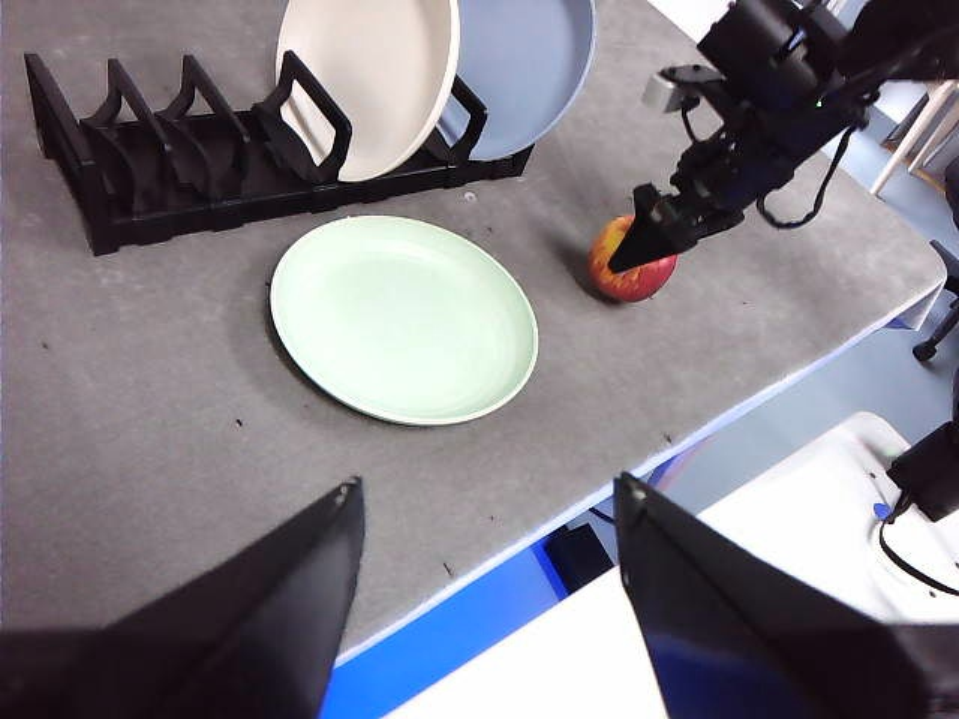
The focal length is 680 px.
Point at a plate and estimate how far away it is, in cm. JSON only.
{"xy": [397, 315], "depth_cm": 51.7}
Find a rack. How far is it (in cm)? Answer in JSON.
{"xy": [168, 173], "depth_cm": 47.4}
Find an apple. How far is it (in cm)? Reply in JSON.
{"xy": [631, 285], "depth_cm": 59.4}
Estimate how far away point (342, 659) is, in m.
0.367
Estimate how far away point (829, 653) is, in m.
0.065
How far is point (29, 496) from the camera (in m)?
0.362
